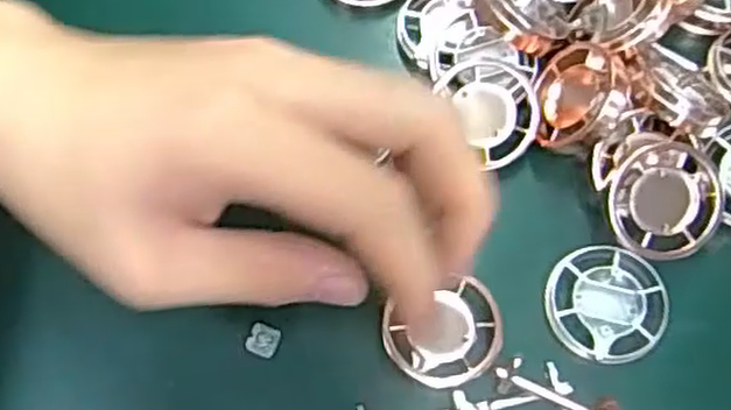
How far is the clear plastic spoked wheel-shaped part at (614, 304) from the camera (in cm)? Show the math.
Edges: (543, 304), (669, 304)
Physical size ≈ 4.2 cm
Apparent size = 669 − 543 = 126 px
Focal length ≈ 840 px
Distance from the camera = focal length × physical size / apparent size = 840 × 4.2 / 126 = 28.0 cm
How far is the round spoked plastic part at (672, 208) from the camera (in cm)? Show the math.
Edges: (666, 140), (666, 261)
Physical size ≈ 4.1 cm
Apparent size = 261 − 140 = 121 px
Distance from the camera = focal length × physical size / apparent size = 840 × 4.1 / 121 = 28.5 cm
